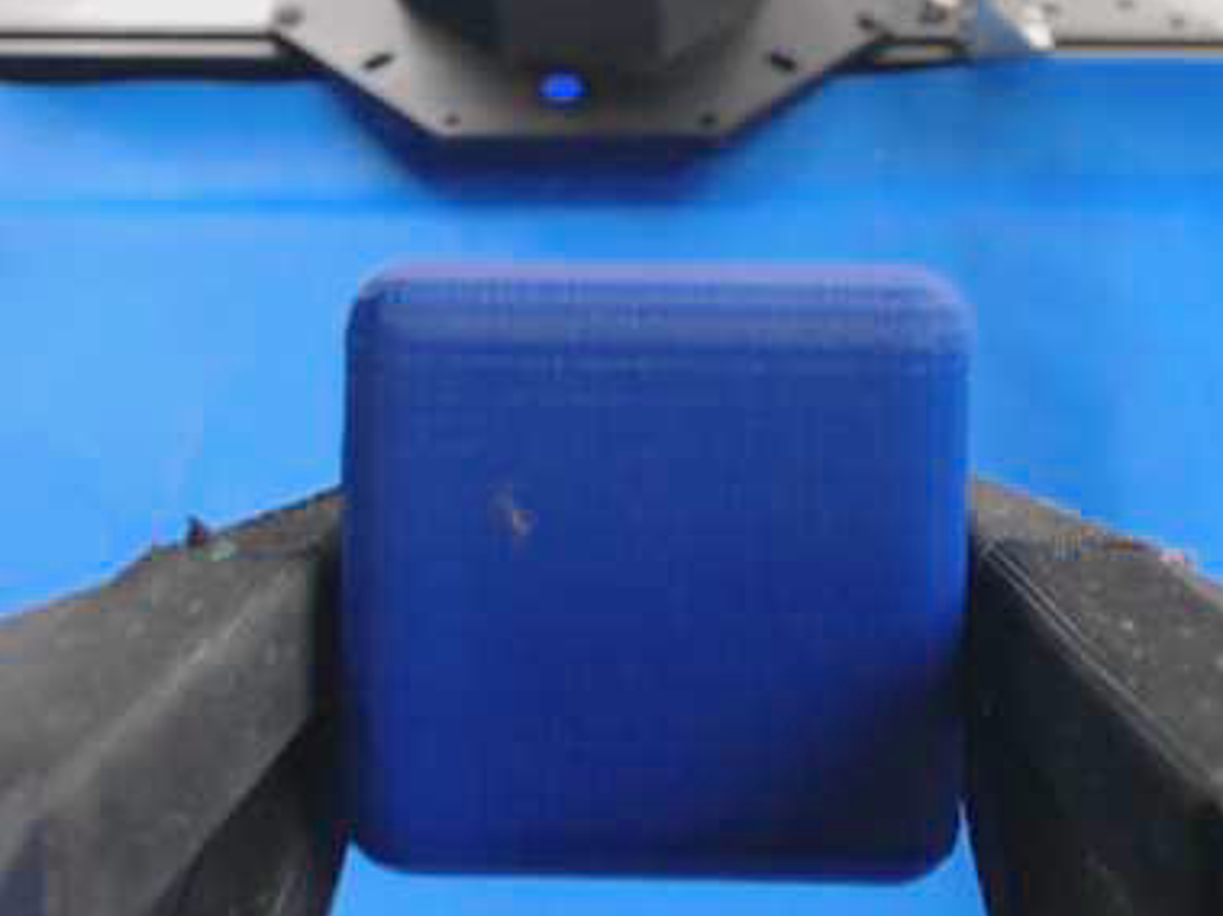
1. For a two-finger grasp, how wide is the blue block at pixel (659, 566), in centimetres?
4.2 centimetres
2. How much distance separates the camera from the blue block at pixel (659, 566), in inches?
5.4 inches
